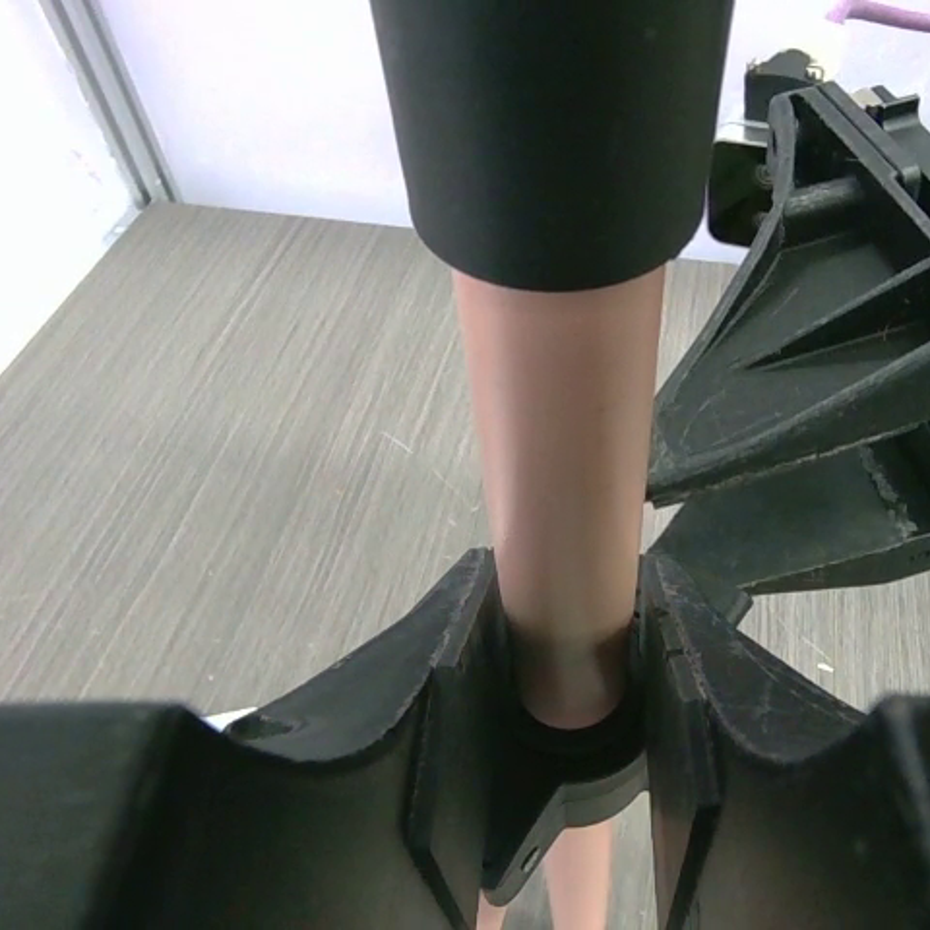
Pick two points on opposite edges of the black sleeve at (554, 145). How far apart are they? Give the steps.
Actual size ≈ 2.7 cm
Endpoints: (398, 145), (710, 145)
Size in pixels = 710 - 398 = 312 px
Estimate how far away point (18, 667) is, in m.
0.47
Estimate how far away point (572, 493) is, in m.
0.10
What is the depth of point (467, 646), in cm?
10.5
